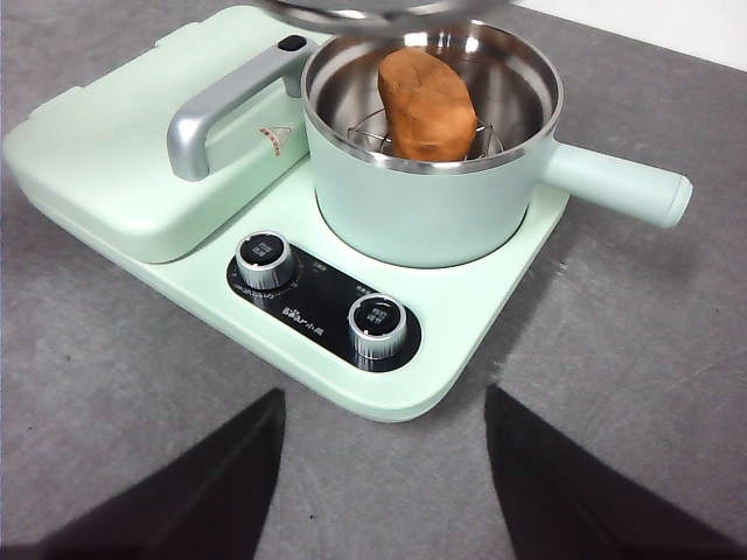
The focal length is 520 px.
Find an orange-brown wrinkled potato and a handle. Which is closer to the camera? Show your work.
Orange-brown wrinkled potato: pixel (432, 117), depth ≈ 31.4 cm
Handle: pixel (284, 61), depth ≈ 35.7 cm
Depths: 31.4 < 35.7
Closer to the camera: orange-brown wrinkled potato
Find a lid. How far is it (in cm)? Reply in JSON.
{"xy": [371, 18], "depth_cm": 26.9}
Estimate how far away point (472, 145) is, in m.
0.366
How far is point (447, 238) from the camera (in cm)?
32.2
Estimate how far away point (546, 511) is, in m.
0.086
